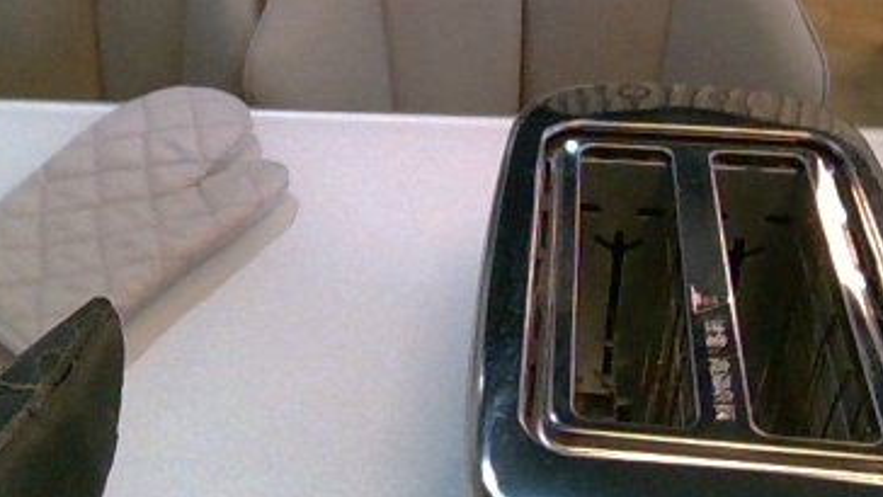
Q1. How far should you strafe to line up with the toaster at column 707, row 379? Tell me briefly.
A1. Something like 74 mm to the right.

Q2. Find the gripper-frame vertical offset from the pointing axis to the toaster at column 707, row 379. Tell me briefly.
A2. Around 147 mm down, I think.

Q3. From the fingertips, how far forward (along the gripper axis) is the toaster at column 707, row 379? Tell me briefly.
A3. Still 142 mm.

